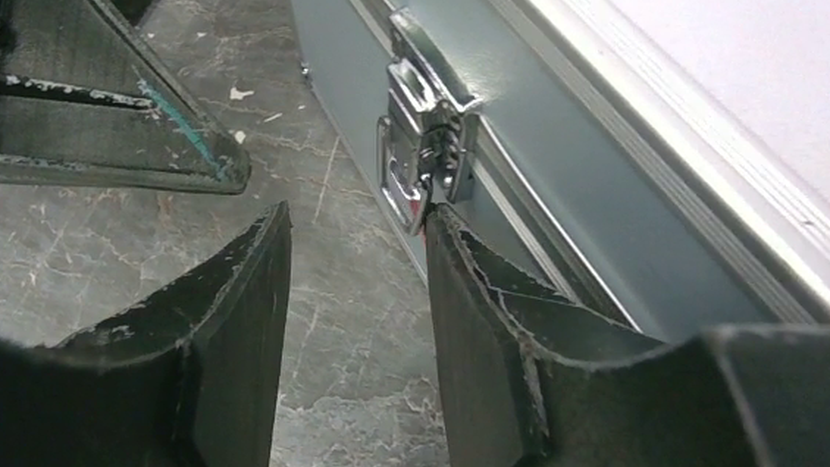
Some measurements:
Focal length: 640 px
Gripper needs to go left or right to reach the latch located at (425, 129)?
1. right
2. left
1
